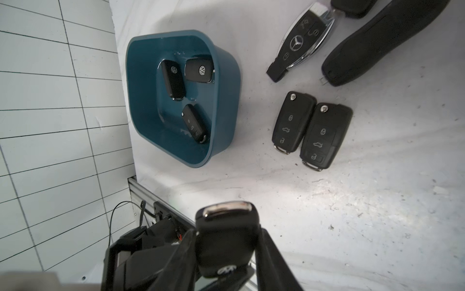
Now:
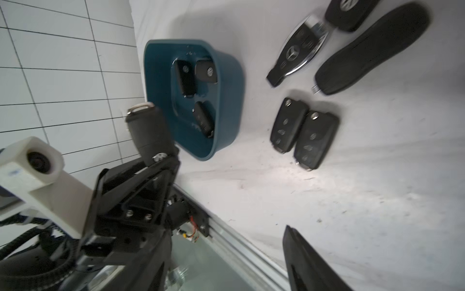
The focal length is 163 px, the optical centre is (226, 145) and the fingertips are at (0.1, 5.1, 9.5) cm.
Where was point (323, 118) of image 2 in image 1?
[335, 110]
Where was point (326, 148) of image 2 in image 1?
[338, 143]
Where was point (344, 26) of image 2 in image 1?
[352, 10]
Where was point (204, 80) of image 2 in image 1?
[195, 80]
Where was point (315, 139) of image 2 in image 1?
[326, 134]
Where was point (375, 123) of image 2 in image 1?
[391, 112]
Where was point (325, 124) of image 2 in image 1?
[338, 115]
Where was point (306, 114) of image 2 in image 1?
[314, 108]
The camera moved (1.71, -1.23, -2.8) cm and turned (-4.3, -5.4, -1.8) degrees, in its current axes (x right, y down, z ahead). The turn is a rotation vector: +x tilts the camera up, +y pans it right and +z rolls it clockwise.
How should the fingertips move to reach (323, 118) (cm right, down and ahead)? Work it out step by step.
In image 1: (335, 110)
Lens distortion: small
Corrected for the turn = (335, 110) rotated by (4.3, 5.4, 1.8) degrees = (363, 98)
Parallax in x = 363 - 323 = 40 px
Pixels from centre = 363 - 226 = 137 px
Depth = (focal length * move right - pixels from centre * move ahead) / parallax = (163 * 1.71 - 137 * (-2.8)) / 40 = (278.73 - (-383.6)) / 40 = 662.33 / 40 = 16.6 cm
Right of the camera ≈ 9.9 cm
Down from the camera ≈ -2.6 cm
Offset = (right, down, depth) - fingertips = (9.9, -2.6, 16.6) - (0.1, 5.1, 9.5) = (9.8, -7.7, 7.1) cm
Would the fingertips close on that exact spot? no
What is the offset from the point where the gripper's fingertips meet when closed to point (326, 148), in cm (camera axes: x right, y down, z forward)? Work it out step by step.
In image 1: (338, 143)
Lens distortion: small
Corrected for the turn = (338, 143) rotated by (4.3, 5.4, 1.8) degrees = (363, 134)
Parallax in x = 363 - 326 = 37 px
Pixels from centre = 363 - 226 = 137 px
Depth = (focal length * move right - pixels from centre * move ahead) / parallax = (163 * 1.71 - 137 * (-2.8)) / 37 = (278.73 - (-383.6)) / 37 = 662.33 / 37 = 17.9 cm
Right of the camera = (x - centre x) * depth / focal length = (326 - 226) * 17.9 / 163 = 11.0 cm
Down from the camera = (y - centre y) * depth / focal length = (148 - 145) * 17.9 / 163 = 0.3 cm
Offset = (right, down, depth) - fingertips = (11.0, 0.3, 17.9) - (0.1, 5.1, 9.5) = (10.9, -4.8, 8.4) cm
Would the fingertips close on that exact spot? no
